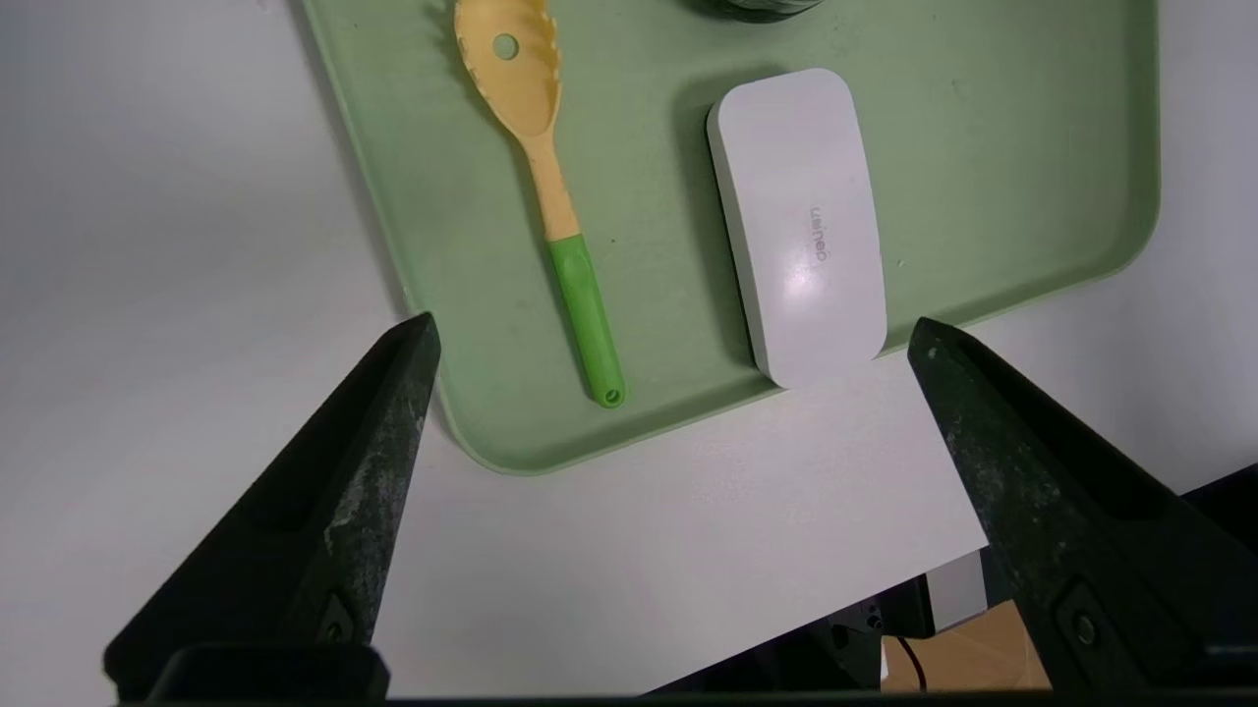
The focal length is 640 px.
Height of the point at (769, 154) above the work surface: 3.1 cm.
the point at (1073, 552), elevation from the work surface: 21.4 cm.
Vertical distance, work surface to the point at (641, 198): 0.0 cm.
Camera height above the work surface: 26.9 cm.
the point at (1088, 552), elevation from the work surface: 21.7 cm.
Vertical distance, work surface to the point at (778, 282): 3.3 cm.
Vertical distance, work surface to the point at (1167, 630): 22.8 cm.
